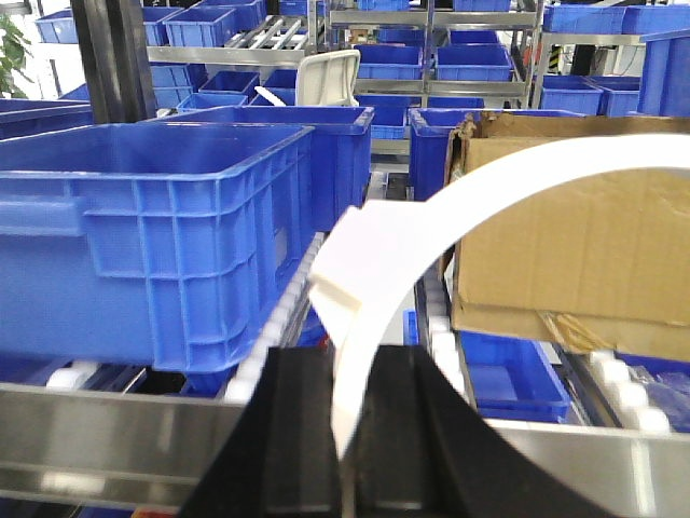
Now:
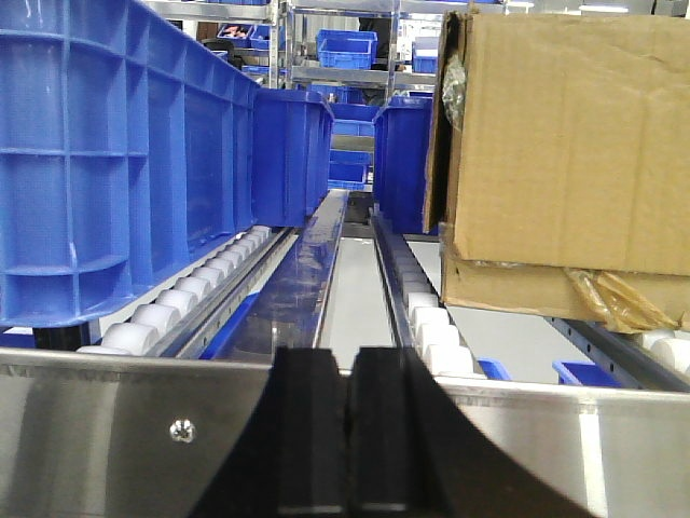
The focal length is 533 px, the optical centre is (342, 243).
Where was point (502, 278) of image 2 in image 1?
[492, 315]
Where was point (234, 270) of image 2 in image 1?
[303, 290]
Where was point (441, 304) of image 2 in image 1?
[451, 327]
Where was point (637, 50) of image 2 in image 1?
hidden
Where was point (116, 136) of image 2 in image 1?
[241, 250]
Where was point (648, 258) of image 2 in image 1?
[592, 305]
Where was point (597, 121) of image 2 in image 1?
[557, 214]
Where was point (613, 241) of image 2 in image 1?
[568, 293]
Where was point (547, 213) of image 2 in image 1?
[521, 274]
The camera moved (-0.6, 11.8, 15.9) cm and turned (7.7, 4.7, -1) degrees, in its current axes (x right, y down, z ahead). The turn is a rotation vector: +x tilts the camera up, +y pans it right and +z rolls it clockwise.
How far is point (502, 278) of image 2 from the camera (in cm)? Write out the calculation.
Same point in image 1: (492, 315)
Lens distortion: small
With the camera's turn undone = (492, 315) rotated by (-7.7, -4.7, 1) degrees = (447, 390)
Disparity in y = 390 - 278 = 112 px
Pixels from centre = 390 - 243 = 147 px
Depth = (focal length * move down - pixels from centre * move ahead) / disparity = (533 * 11.8 - 147 * 15.9) / 112 = (6289.4 - 2337.3) / 112 = 3952.1 / 112 = 35.3 cm
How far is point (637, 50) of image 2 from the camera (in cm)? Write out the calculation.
Same point in image 1: hidden, so can't triangulate
Depth by eye ~ 32.8 cm
